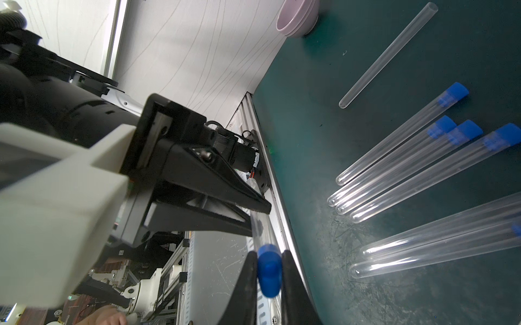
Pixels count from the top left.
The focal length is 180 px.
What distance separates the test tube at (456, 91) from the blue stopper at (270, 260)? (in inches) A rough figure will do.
Just about 9 inches.
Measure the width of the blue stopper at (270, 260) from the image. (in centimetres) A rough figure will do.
Best guess: 1 centimetre.
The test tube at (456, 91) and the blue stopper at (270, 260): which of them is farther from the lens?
The more distant is the test tube.
